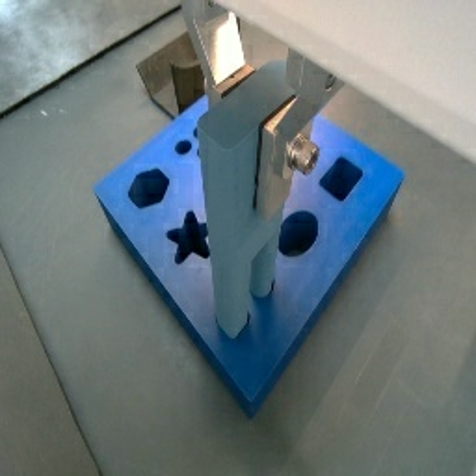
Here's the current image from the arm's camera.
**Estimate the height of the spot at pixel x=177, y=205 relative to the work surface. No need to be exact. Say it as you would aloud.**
five centimetres

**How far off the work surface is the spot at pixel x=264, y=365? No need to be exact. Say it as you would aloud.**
five centimetres

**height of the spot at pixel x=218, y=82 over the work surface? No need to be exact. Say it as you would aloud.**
nineteen centimetres

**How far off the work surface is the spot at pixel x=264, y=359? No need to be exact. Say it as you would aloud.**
five centimetres

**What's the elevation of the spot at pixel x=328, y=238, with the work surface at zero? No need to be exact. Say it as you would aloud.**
five centimetres

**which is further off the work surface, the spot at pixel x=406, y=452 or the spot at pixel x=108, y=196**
the spot at pixel x=108, y=196

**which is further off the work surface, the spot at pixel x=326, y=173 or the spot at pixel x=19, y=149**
the spot at pixel x=326, y=173

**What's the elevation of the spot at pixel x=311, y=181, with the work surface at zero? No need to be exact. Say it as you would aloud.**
five centimetres

